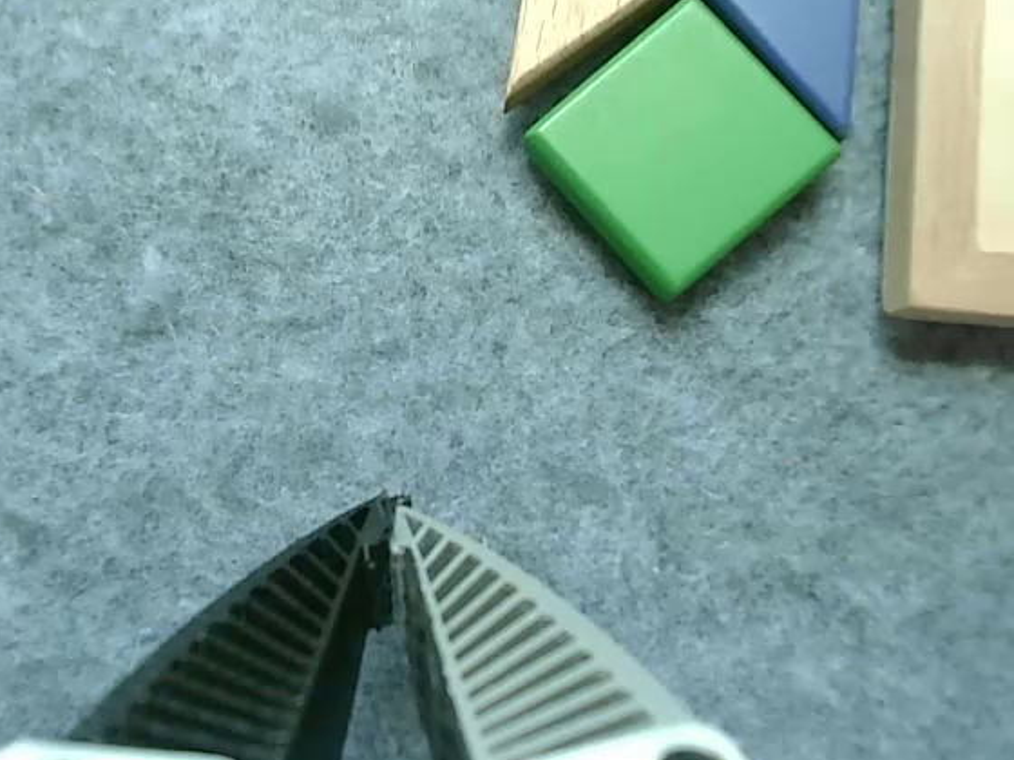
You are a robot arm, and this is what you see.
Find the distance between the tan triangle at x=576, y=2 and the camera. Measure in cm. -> 13.0
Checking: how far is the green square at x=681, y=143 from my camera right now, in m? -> 0.127
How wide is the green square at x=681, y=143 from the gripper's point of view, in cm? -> 3.5
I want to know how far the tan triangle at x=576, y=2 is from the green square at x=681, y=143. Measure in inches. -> 1.1
